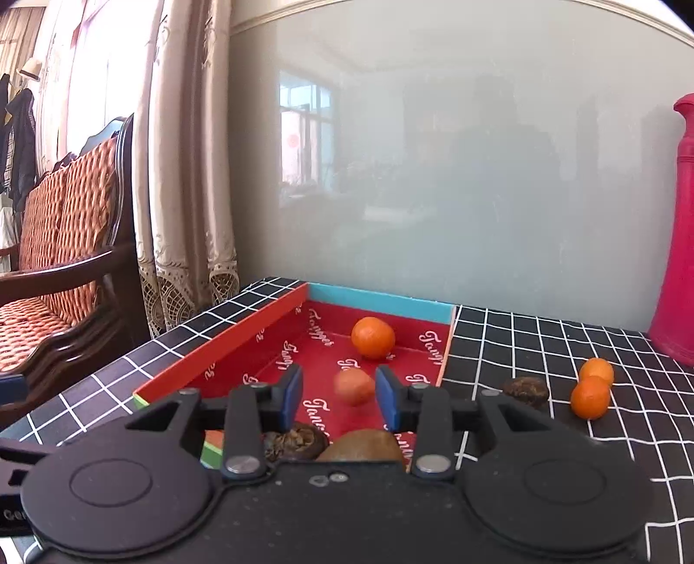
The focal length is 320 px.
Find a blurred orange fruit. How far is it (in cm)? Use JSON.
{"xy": [354, 386], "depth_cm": 24.8}
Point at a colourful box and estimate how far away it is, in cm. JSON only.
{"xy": [243, 334], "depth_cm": 27.4}
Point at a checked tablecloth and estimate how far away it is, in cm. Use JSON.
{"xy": [542, 347], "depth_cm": 33.5}
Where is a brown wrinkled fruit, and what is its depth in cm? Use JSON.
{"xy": [295, 441], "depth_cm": 17.9}
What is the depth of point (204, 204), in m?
0.561
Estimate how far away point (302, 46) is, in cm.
46.7
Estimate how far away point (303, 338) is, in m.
0.363
